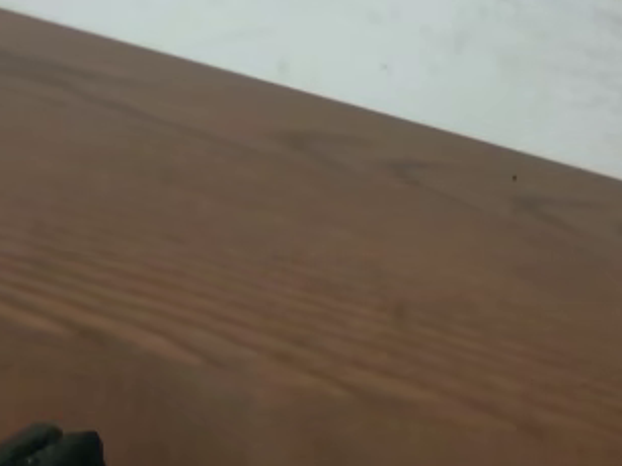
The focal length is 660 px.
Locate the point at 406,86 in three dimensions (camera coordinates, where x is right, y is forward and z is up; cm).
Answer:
(8.8, 59.2, 13.4)

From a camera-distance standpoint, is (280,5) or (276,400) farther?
(280,5)

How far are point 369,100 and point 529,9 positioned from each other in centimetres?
16.1

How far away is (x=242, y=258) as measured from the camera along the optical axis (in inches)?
15.48

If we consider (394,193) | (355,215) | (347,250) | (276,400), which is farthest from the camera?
(394,193)

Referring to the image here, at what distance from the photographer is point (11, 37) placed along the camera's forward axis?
0.567 m

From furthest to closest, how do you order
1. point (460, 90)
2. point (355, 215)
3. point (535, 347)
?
1. point (460, 90)
2. point (355, 215)
3. point (535, 347)

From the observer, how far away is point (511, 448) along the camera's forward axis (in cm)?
31.4

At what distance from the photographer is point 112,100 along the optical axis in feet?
1.700

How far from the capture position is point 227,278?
0.377 m

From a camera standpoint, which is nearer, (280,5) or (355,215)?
(355,215)

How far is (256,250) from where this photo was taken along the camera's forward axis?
0.403 meters

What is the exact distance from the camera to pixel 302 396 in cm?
31.6

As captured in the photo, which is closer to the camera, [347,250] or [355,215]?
[347,250]

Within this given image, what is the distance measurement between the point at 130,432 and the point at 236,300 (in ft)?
0.318

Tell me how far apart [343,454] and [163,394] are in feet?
0.277

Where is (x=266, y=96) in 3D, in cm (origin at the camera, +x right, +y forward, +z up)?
(-3.7, 58.3, 11.9)

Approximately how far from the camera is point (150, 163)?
1.502 feet

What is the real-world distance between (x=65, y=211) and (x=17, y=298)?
0.248 ft

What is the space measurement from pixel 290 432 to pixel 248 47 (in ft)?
1.282

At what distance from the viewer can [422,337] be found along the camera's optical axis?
36.9 centimetres

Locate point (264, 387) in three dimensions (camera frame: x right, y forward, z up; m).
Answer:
(-0.021, 0.317, -0.073)

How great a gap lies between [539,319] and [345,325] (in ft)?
0.430
